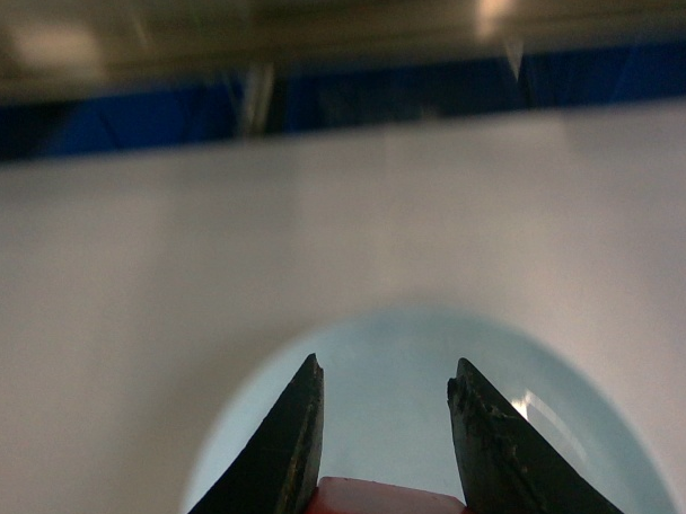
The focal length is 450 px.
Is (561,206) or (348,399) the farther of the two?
(561,206)

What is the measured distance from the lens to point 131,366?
0.221m

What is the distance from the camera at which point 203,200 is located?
0.271m

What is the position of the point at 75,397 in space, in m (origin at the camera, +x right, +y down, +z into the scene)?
(-0.130, 0.068, 0.216)

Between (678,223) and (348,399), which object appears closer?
(348,399)

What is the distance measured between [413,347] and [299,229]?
9.3 centimetres

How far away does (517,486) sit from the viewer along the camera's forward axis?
6.7 cm

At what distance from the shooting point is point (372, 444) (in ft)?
0.612

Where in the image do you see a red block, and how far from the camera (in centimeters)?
[383, 505], 7.3 centimeters

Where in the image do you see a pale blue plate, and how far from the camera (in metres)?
[562,440], 0.178 metres

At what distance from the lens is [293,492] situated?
0.069m

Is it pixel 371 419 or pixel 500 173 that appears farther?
pixel 500 173

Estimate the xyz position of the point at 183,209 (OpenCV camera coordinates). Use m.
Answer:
(-0.095, -0.028, 0.269)

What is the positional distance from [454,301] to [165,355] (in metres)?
0.144

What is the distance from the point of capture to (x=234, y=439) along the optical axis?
7.24 inches

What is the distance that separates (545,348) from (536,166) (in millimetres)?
115

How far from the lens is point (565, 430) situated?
18.0 cm

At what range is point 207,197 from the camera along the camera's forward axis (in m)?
0.272

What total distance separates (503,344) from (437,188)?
3.88 inches
